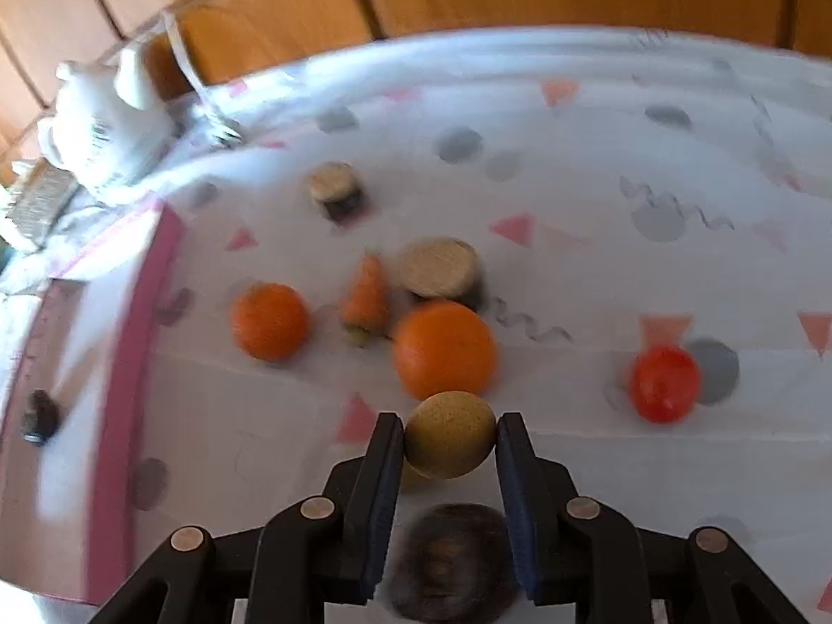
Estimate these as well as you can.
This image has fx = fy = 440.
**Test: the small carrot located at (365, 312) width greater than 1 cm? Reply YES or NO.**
YES.

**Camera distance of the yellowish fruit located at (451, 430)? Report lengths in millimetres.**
Close to 116 mm.

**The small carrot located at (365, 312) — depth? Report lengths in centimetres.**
Estimated at 19.7 cm.

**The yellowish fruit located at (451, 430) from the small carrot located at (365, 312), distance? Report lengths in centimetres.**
Best guess: 9.6 cm.

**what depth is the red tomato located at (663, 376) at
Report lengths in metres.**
I'd say 0.145 m.

